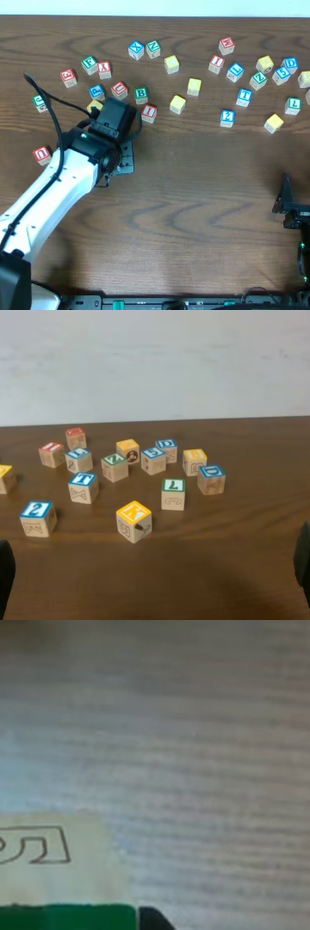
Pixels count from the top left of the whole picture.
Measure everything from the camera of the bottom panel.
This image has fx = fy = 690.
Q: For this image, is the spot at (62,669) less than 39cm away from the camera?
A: Yes
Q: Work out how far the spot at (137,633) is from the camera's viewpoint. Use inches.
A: ~6.8in
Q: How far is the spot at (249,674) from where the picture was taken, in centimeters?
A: ~18.3cm
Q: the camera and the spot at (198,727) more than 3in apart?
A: Yes
